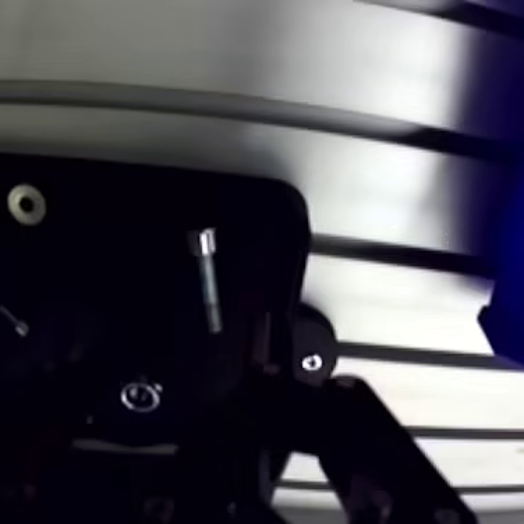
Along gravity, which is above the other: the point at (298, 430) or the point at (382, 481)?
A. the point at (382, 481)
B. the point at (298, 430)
A

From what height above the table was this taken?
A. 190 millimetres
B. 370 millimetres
A

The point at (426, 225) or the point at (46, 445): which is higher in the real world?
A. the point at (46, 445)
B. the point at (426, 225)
A

